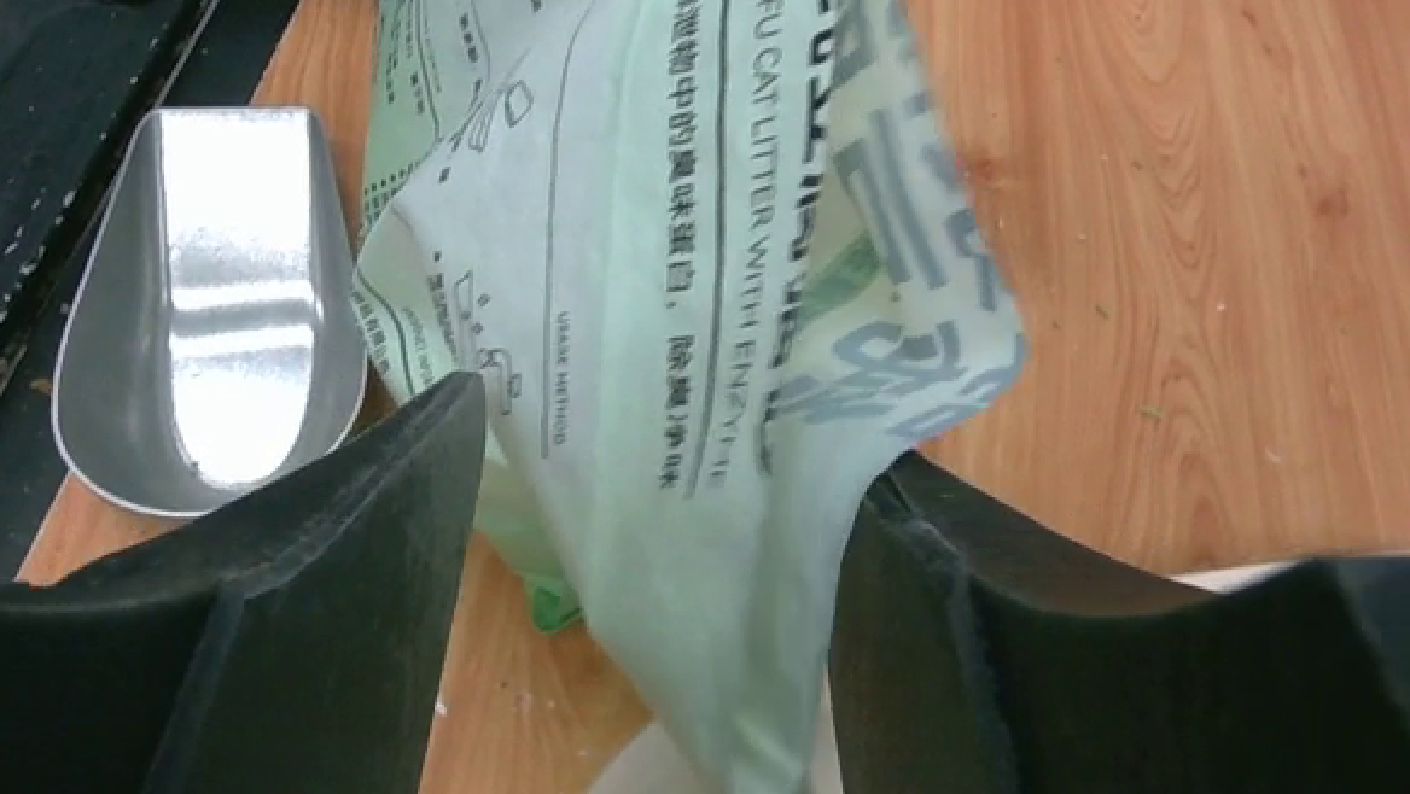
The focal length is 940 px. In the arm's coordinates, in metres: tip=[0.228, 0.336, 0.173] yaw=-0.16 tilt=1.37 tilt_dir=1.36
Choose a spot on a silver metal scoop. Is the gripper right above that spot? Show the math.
Silver metal scoop: pixel (211, 355)
Where the gripper would land: (637, 399)
Gap right in the picture ≈ -0.104 m
Gap up in the picture ≈ 0.063 m
Picture right, in the arm's axes = (cos(yaw), sin(yaw)) = (cos(-0.16), sin(-0.16)) = (0.987, -0.159)
Picture up, in the arm's axes = (-sin(yaw), cos(yaw)) = (0.159, 0.987)
Move = gap right × picture right + gap up × picture up = -0.104 × (0.987, -0.159) + 0.063 × (0.159, 0.987) = (-0.093, 0.079) m
Target = tip + move = (0.228, 0.336) + (-0.093, 0.079) = (0.135, 0.415) m
Distance to move = √((-0.093)² + 0.079²) = 0.122 m
Lined up (within 0.02 m)? 0.122 ≥ 0.02, so no
